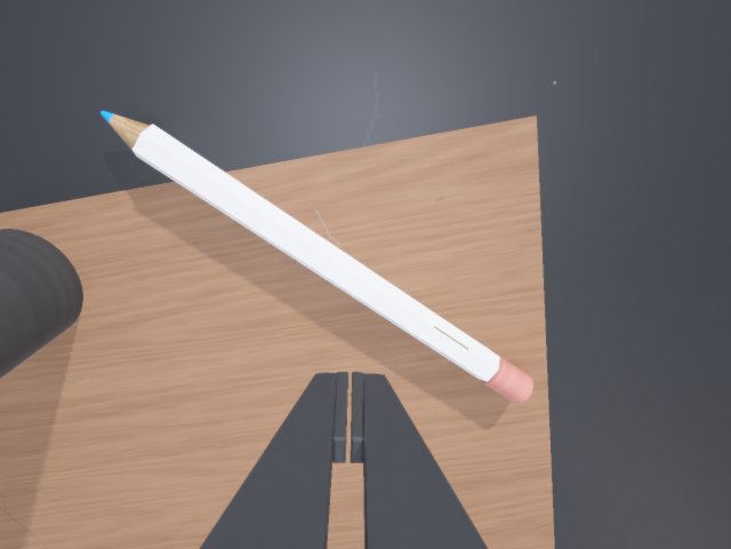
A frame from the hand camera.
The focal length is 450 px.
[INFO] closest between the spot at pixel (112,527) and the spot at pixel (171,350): the spot at pixel (171,350)
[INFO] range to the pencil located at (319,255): 127 mm
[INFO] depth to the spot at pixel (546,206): 132 mm
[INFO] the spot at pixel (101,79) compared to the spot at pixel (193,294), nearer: the spot at pixel (101,79)
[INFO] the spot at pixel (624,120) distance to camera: 124 mm
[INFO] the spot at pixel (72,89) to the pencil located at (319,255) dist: 80 mm
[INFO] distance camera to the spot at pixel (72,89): 123 mm
